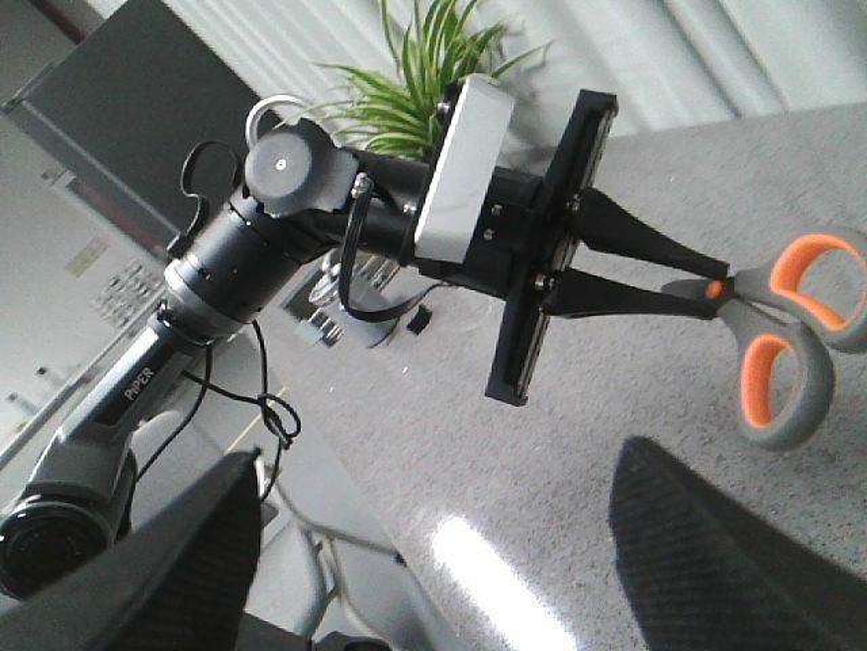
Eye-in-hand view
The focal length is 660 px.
Find the left/right offset of the scissors @ 820,328 relative to the tips of the gripper. Report lengths in centimetres. Round it. Number only. Positive means right. 12
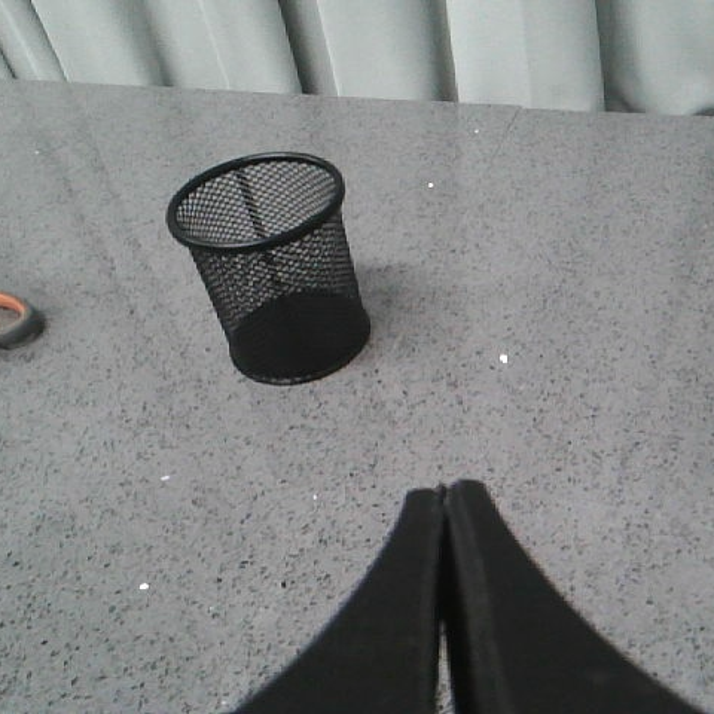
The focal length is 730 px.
Find the left/right offset of the scissors @ 18,330 relative to the tips of the gripper. Report lengths in centimetres. Round it. Number only. Use signs: + is right. -26
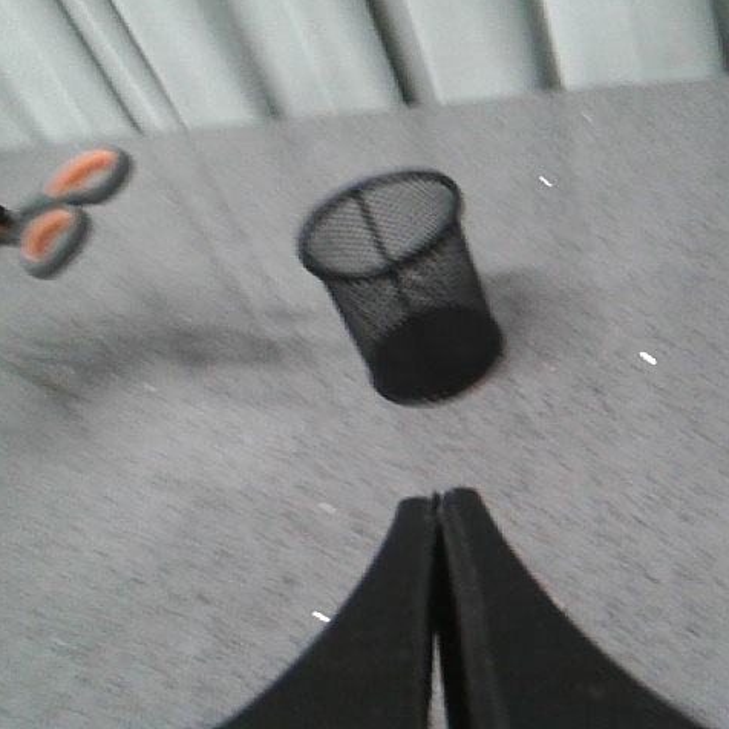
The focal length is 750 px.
Find the left/right offset of the scissors @ 49,227 relative to the tips of the gripper. Report lengths in centimetres. Round it. Number only. Count right as positive. -20
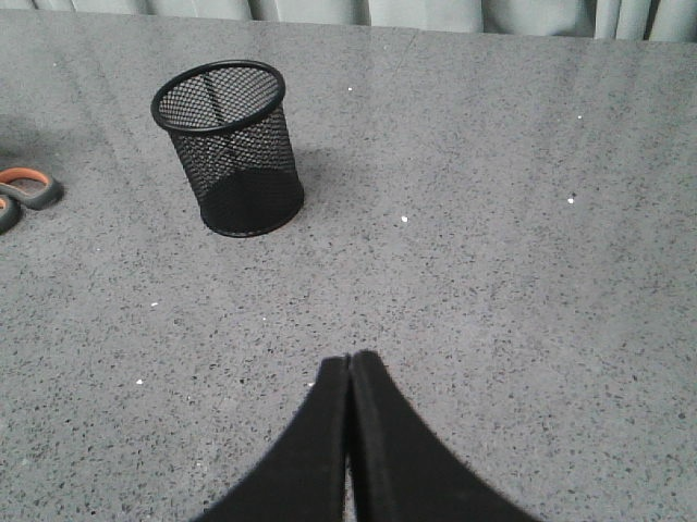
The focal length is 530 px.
Find the left/right offset of the scissors @ 13,195 relative to the tips of the gripper. Report lengths in centimetres. Round it. Number only. Positive means right. -28
